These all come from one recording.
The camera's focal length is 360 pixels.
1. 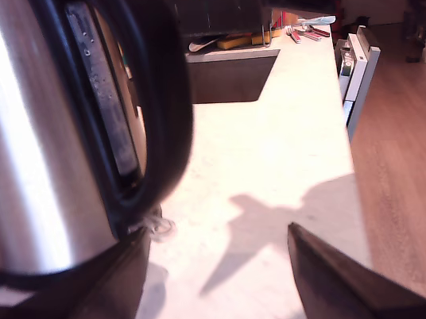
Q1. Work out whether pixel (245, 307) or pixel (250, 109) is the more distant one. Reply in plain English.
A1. Of pixel (245, 307) and pixel (250, 109), the more distant from the viewpoint is pixel (250, 109).

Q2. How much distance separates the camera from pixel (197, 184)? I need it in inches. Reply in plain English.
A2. The range from the camera to pixel (197, 184) is 15.5 inches.

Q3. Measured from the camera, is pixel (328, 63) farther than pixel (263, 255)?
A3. Yes

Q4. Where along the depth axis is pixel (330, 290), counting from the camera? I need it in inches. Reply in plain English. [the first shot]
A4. Pixel (330, 290) is at a depth of 3.8 inches.

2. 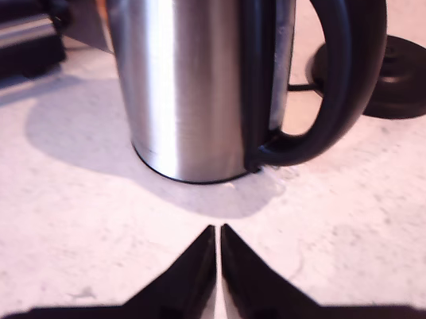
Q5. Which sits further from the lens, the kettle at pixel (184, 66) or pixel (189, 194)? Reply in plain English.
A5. Comparing pixel (189, 194) with the kettle at pixel (184, 66), the object at greater depth is pixel (189, 194).

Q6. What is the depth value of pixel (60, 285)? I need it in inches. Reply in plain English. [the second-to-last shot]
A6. Seen from the camera, pixel (60, 285) lies at a depth of 3.5 inches.

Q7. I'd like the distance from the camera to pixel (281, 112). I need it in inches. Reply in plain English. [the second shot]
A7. The range from the camera to pixel (281, 112) is 10.9 inches.

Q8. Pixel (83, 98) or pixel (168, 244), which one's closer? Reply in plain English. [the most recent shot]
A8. When pixel (168, 244) and pixel (83, 98) are compared by distance to the camera, the closer is pixel (168, 244).

